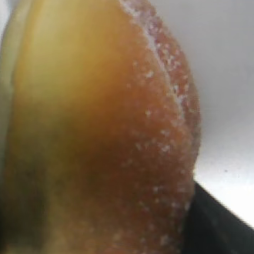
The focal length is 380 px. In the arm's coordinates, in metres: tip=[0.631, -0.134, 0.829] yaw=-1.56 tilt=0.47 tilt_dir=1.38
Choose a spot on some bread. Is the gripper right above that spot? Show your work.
Bread: at (98, 156)
Where the gripper would land: (81, 197)
Gap right in the image: about 0.015 m
Gap up in the image: about 0.028 m
Image right, in the arm's axes = (cos(yaw), sin(yaw)) = (cos(-1.56), sin(-1.56)) = (0.011, -1.000)
Image up, in the arm's axes = (-sin(yaw), cos(yaw)) = (1.000, 0.011)
Move = gap right * image right + gap up * image up = 0.015 * (0.011, -1.000) + 0.028 * (1.000, 0.011) = (0.028, -0.015) m
Target = tip + move = (0.631, -0.134) + (0.028, -0.015) = (0.659, -0.149) m
Length of the move = sqrt(0.028^2 + (-0.015)^2) = 0.032 m
Lined up (within 0.02 m)? 0.032 >= 0.02, so no
